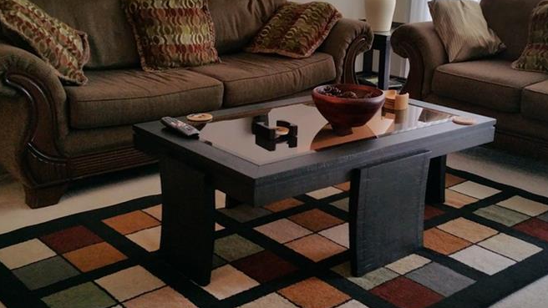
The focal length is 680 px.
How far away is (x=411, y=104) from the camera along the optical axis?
3.04 metres

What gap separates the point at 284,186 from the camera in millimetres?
2131

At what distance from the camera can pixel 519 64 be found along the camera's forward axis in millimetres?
3749

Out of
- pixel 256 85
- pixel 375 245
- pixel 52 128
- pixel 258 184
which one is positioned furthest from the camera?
pixel 256 85

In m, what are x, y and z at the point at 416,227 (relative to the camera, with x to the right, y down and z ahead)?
(0.54, 0.28, 2.60)

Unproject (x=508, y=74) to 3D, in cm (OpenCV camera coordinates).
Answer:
(125, -42, 361)

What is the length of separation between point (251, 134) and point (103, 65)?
1.42 metres

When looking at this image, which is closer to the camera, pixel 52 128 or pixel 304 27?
pixel 52 128

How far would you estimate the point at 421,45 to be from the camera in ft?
12.7

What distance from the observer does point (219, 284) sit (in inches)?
92.9

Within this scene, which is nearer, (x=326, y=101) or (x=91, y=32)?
(x=326, y=101)

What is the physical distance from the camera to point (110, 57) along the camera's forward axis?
143 inches

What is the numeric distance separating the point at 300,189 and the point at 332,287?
40 centimetres

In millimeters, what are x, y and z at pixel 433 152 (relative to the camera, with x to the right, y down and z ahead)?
(603, -6, 2564)

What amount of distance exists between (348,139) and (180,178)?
2.01 feet

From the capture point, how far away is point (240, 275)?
242cm

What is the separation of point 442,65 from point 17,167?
233 cm

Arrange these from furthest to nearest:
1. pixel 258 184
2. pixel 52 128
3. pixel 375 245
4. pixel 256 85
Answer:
pixel 256 85
pixel 52 128
pixel 375 245
pixel 258 184

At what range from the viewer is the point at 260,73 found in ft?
11.9

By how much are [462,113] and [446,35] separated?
1.16m

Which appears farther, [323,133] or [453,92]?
[453,92]

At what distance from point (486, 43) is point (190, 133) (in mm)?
2277

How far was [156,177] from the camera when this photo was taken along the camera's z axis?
3.38 m
